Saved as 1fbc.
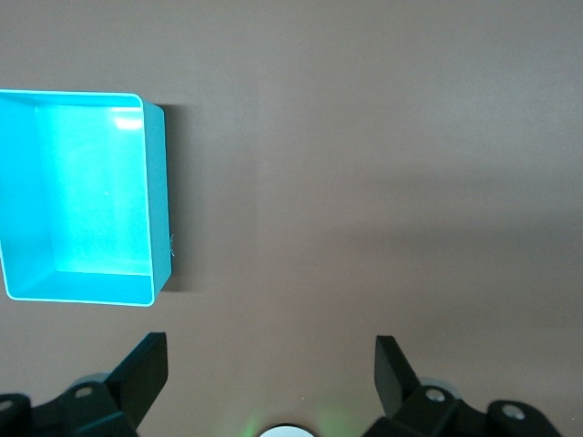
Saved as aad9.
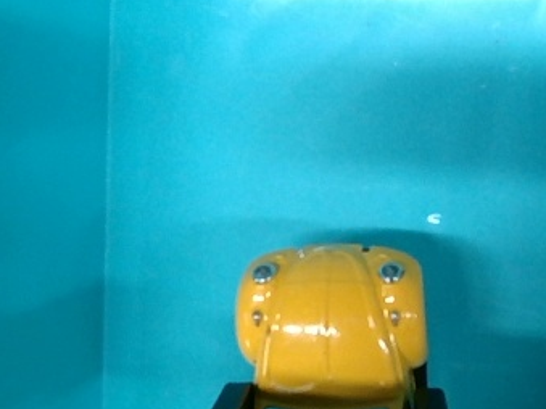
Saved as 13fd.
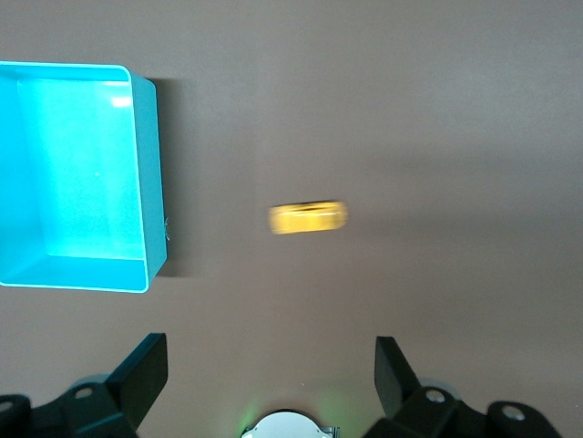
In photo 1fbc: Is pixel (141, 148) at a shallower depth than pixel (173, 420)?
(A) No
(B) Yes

B

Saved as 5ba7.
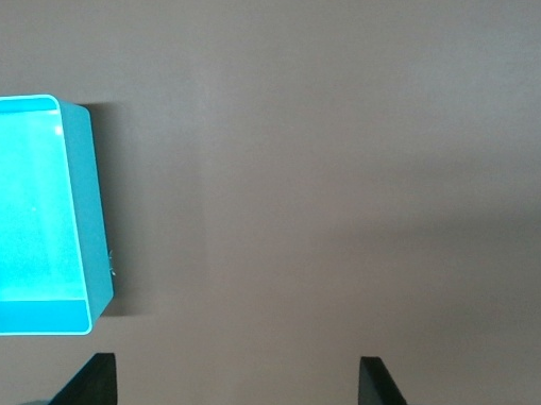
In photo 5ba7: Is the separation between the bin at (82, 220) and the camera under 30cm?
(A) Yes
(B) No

B

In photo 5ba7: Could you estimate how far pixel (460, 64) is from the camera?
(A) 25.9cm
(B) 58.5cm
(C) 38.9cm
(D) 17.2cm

B

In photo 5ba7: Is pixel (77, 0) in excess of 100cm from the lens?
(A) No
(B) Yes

A

